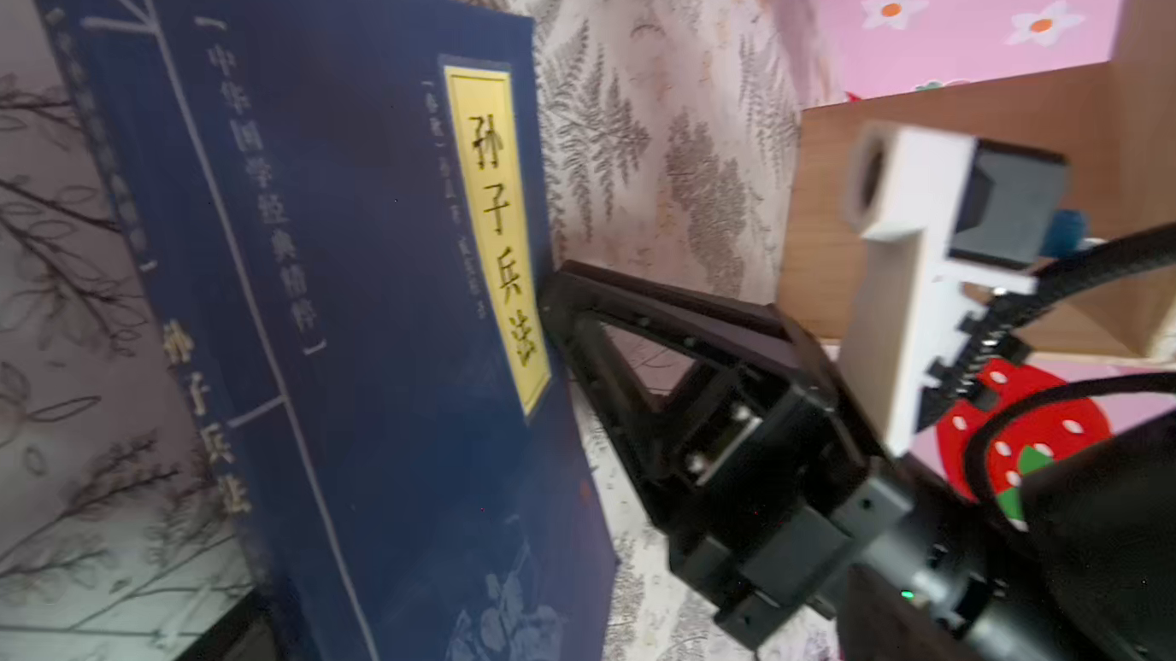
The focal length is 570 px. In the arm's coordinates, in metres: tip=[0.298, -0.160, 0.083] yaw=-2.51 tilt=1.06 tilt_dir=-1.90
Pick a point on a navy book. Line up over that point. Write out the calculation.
Navy book: at (307, 108)
Spot straight below the gripper: (422, 550)
Error right in the picture ≈ -0.024 m
Error up in the picture ≈ 0.078 m
Picture right, in the arm's axes = (cos(yaw), sin(yaw)) = (cos(-2.51), sin(-2.51)) = (-0.807, -0.590)
Picture up, in the arm's axes = (-sin(yaw), cos(yaw)) = (0.590, -0.807)
Move = error right · picture right + error up · picture up = -0.024 · (-0.807, -0.590) + 0.078 · (0.590, -0.807) = (0.065, -0.049) m
Goal = tip + move = (0.298, -0.160) + (0.065, -0.049) = (0.363, -0.209) m
Length of the move = √(0.065² + (-0.049)²) = 0.081 m
Lined up to begin with (within 0.02 m)? 0.081 ≥ 0.02, so no
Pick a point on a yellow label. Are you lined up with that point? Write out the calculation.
Yellow label: at (478, 90)
Spot straight below the gripper: (422, 550)
Error right in the picture ≈ 0.036 m
Error up in the picture ≈ 0.101 m
Picture right, in the arm's axes = (cos(yaw), sin(yaw)) = (cos(-2.51), sin(-2.51)) = (-0.807, -0.590)
Picture up, in the arm's axes = (-sin(yaw), cos(yaw)) = (0.590, -0.807)
Move = error right · picture right + error up · picture up = 0.036 · (-0.807, -0.590) + 0.101 · (0.590, -0.807) = (0.031, -0.103) m
Goal = tip + move = (0.298, -0.160) + (0.031, -0.103) = (0.329, -0.263) m
Length of the move = √(0.031² + (-0.103)²) = 0.108 m
Lined up (within 0.02 m)? 0.108 ≥ 0.02, so no
